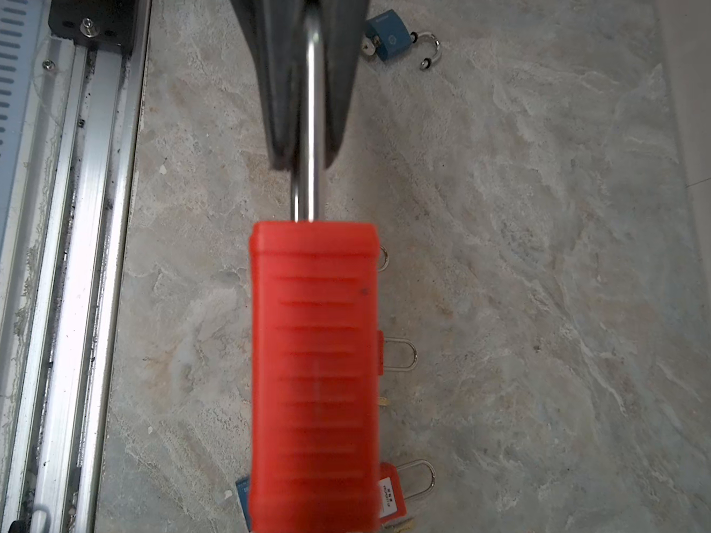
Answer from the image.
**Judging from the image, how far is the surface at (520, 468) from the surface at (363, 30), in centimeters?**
Roughly 43.7 cm.

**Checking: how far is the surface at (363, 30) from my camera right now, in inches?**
About 2.8 in.

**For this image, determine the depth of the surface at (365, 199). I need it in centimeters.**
Depth: 39.7 cm.

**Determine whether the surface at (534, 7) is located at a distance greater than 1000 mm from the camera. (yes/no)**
no

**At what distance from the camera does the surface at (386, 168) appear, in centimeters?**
41.7 cm or so.

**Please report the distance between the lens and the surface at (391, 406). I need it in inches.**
It's roughly 14.1 in from the lens.

